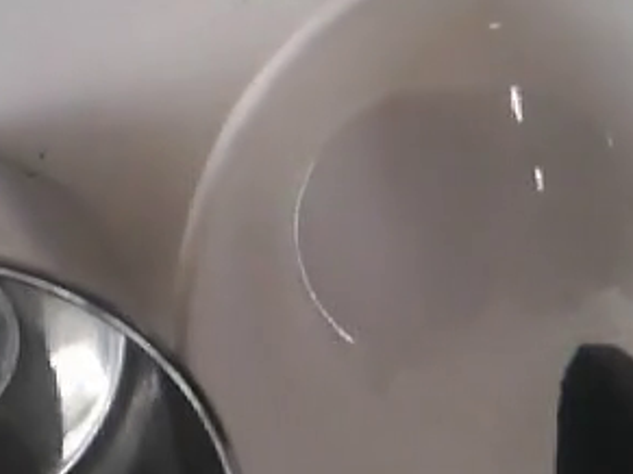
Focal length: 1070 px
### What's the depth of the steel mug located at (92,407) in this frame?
about 20.6 cm

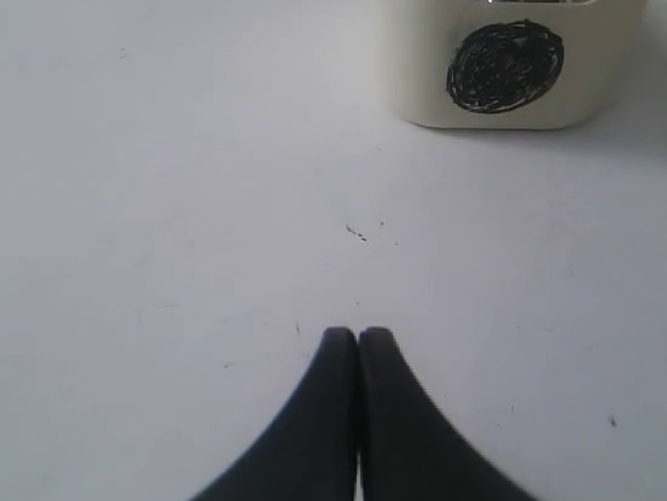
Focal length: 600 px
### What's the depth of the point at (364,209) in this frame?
about 33.5 cm

